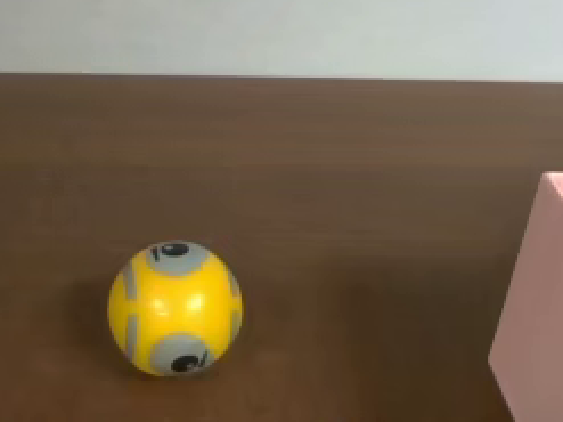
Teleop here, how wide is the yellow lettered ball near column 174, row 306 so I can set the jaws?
5.7 cm.
